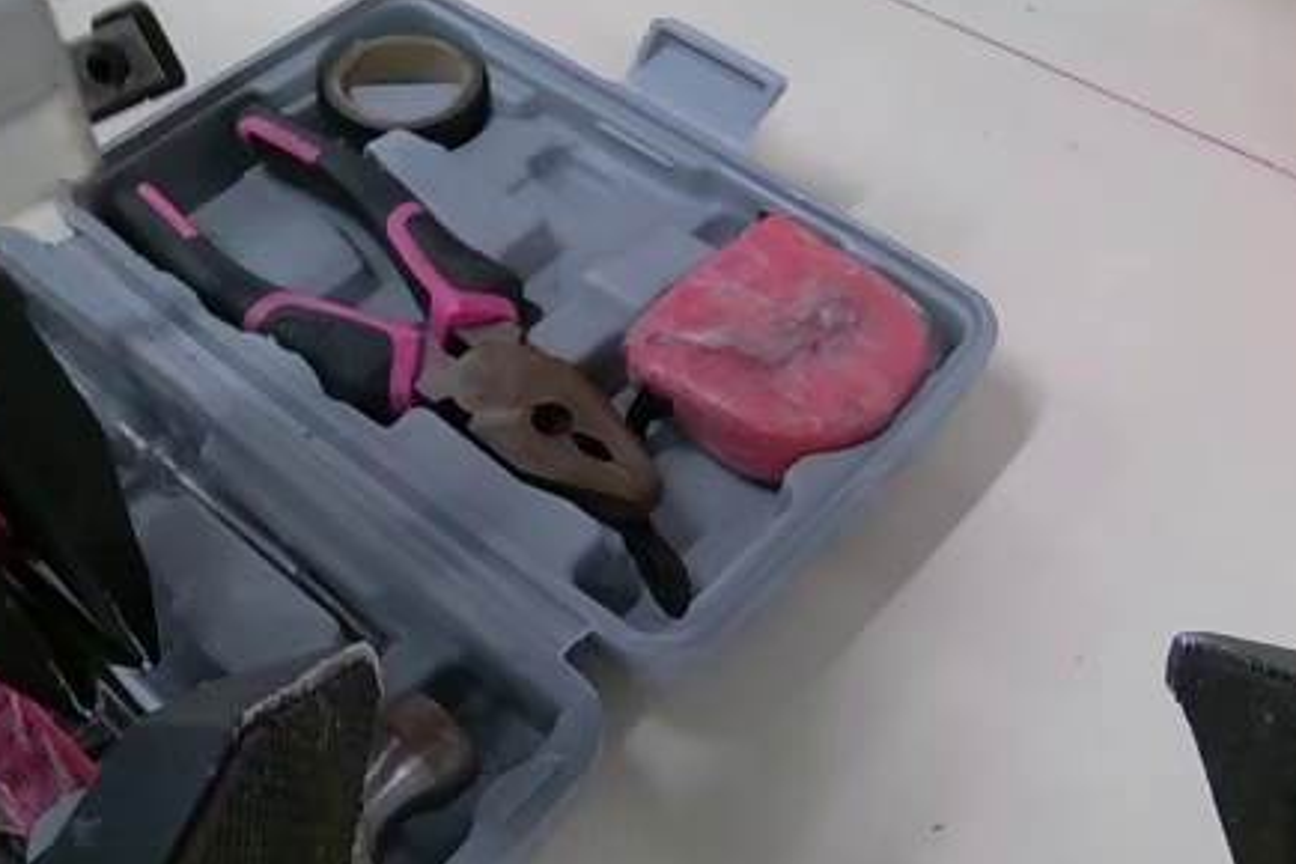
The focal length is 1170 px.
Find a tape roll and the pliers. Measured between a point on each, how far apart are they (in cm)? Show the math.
Tape roll: at (418, 84), depth ≈ 30.9 cm
Pliers: at (472, 367), depth ≈ 24.9 cm
Difference in the image plane ≈ 9.1 cm
Depth difference = 30.9 − 24.9 = 6.0 cm
Total distance = √(difference in the image plane² + depth difference²) = √(9.1² + 6.0²) = 10.9 cm
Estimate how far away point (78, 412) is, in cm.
17.2
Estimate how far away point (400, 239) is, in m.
0.27
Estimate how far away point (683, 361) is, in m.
0.24
